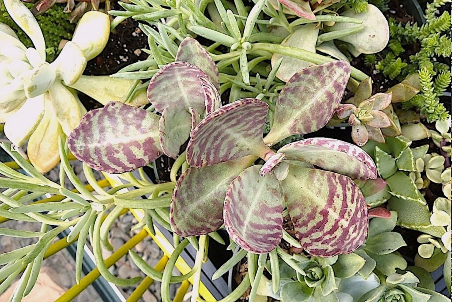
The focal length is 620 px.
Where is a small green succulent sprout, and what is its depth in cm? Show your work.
Position in the image: (367, 118)
Edge pixels: (352, 133), (391, 95)
Size in pixels = √((391 − 352)² + (133 − 95)²) = 54 px
Physical size ≈ 3.8 cm
Depth = focal length × physical size / size in pixels = 620 × 3.8 / 54 = 43.6 cm
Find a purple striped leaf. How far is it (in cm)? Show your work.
Position in the image: (333, 156)
Edge pixels: (284, 146), (375, 167)
Size in pixels = √((375 − 284)² + (167 − 146)²) = 93 px
Physical size ≈ 5.8 cm
Depth = focal length × physical size / size in pixels = 620 × 5.8 / 93 = 38.7 cm
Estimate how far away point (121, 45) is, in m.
0.584
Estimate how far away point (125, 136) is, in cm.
40.7
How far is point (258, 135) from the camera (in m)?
0.395
